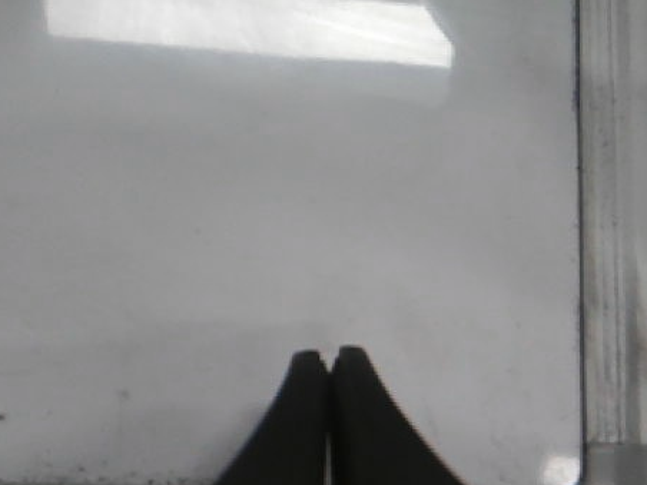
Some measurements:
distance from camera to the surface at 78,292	15.1 cm
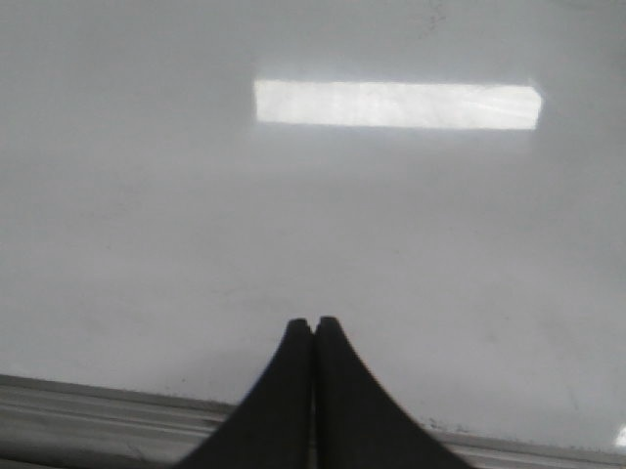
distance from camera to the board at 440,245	16.3 cm
